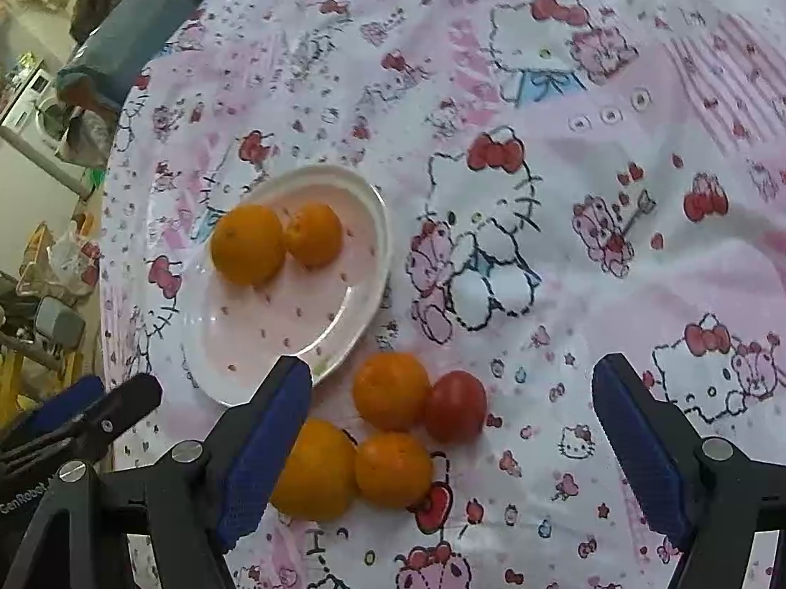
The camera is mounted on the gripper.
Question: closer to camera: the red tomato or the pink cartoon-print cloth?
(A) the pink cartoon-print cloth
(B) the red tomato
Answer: B

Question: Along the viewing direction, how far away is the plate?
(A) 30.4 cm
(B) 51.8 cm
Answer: A

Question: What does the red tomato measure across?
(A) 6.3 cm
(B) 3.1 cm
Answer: B

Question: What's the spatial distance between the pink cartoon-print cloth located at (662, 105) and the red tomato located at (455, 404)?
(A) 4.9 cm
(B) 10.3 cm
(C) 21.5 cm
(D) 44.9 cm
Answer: C

